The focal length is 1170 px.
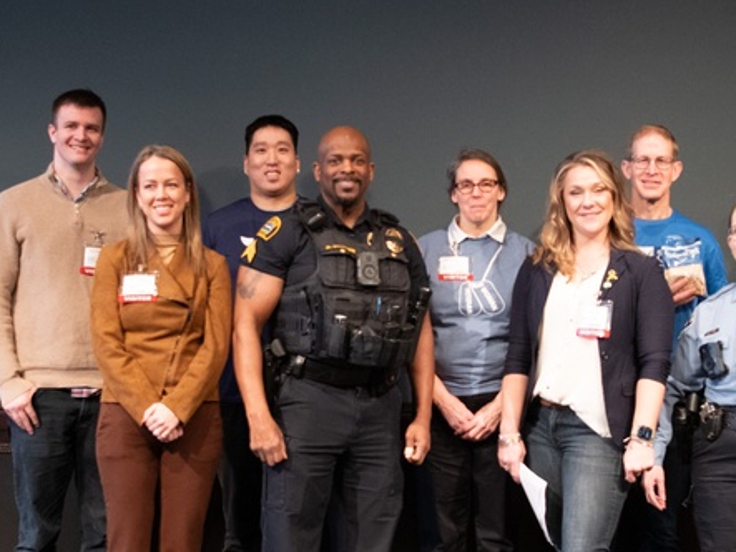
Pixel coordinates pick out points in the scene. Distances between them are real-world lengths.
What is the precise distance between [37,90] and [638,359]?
102 inches

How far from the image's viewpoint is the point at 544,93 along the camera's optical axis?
177 inches

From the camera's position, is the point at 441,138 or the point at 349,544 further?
the point at 441,138

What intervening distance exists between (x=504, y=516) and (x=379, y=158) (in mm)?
1566

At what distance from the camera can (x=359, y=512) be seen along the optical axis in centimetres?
341

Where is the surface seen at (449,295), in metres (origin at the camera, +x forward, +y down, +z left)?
(3.60, 0.06, -0.25)

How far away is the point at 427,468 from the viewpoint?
3.58 m

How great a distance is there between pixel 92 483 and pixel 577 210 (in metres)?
1.78

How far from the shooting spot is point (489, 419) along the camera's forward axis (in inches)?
137

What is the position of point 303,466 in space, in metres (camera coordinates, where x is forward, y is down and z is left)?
(3.32, 0.54, 0.18)

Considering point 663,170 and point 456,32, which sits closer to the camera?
point 663,170

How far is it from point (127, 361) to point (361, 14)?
1.86m

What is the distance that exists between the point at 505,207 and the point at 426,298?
1143 mm

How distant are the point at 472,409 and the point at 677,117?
162 cm

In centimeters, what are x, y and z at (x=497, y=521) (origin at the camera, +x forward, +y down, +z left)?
(356, 75, -40)

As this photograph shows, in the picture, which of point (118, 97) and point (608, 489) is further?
point (118, 97)

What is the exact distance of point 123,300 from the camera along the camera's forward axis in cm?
337

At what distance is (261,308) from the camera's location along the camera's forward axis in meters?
3.36

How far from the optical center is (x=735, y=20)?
4.47 metres

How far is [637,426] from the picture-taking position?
324 cm

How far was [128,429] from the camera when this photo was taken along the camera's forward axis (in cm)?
333
